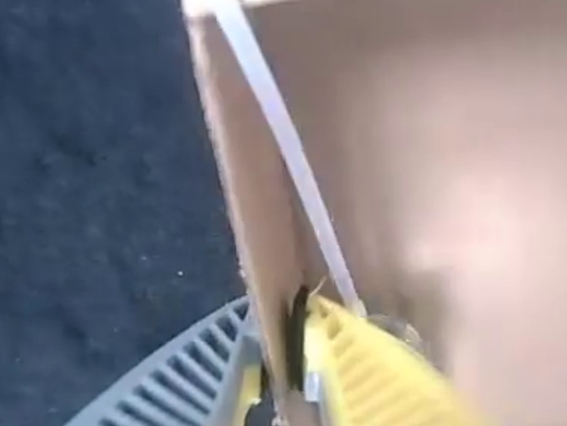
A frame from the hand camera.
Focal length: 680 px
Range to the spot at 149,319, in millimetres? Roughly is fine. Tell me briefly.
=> 168 mm.
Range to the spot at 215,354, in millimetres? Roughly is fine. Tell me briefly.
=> 111 mm.
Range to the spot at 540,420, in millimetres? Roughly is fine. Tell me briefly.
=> 172 mm.
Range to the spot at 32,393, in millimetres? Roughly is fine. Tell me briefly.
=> 179 mm.
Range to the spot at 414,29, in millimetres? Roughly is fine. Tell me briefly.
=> 133 mm.
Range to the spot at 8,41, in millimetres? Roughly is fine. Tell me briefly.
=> 143 mm.
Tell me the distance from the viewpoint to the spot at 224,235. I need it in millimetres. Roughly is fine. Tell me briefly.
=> Roughly 157 mm from the viewpoint.
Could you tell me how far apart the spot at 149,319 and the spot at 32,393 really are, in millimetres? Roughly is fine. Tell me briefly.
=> Approximately 38 mm.
